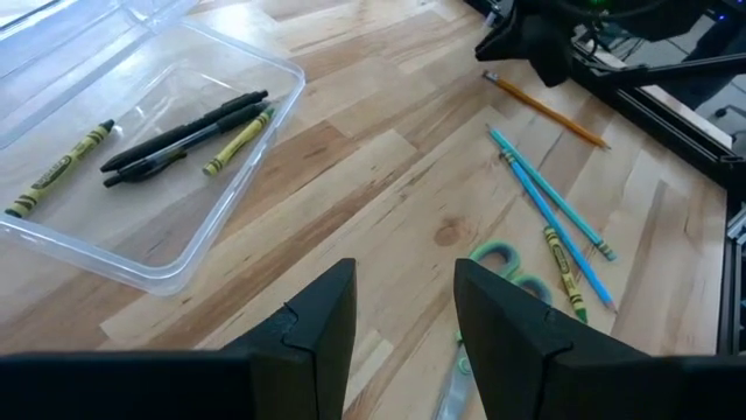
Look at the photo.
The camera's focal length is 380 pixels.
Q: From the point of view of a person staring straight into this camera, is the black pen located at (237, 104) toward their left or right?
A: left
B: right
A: B: right
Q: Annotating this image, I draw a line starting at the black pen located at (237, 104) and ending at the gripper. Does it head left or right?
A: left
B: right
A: B: right
